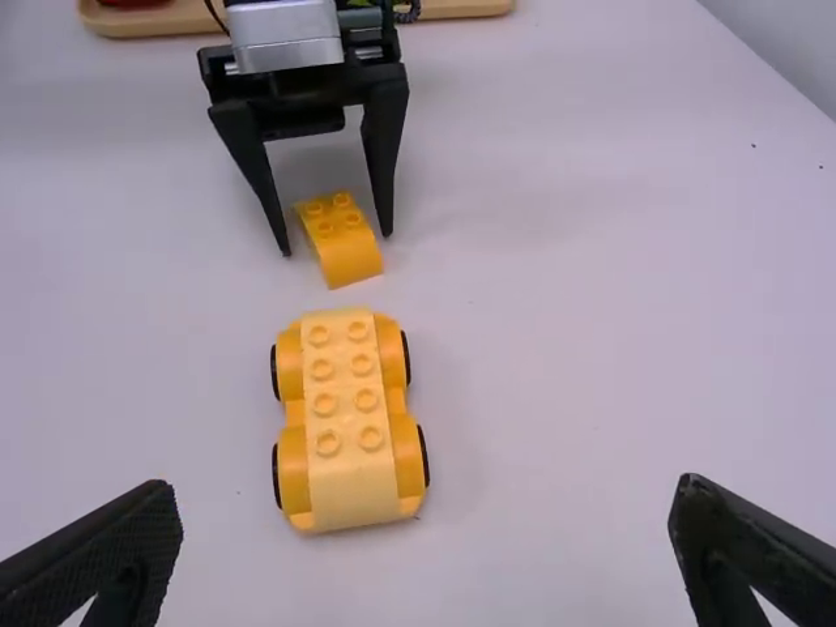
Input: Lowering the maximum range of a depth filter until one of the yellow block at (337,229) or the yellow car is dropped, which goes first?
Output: The yellow block
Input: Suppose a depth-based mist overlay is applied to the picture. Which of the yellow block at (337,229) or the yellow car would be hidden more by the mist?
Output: The yellow block
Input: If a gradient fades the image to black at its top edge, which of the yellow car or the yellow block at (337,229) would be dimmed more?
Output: The yellow block
